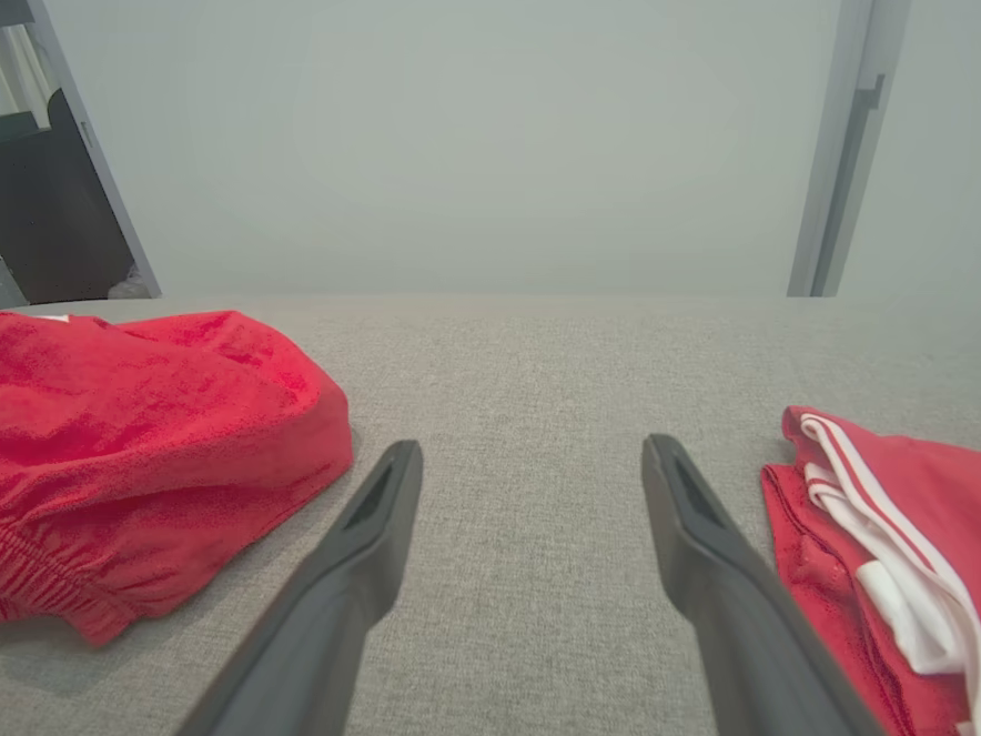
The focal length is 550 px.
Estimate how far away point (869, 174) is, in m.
0.639
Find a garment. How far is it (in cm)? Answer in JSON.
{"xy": [98, 451], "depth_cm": 17.9}
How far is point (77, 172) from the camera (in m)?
1.272
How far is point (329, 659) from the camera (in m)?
0.067
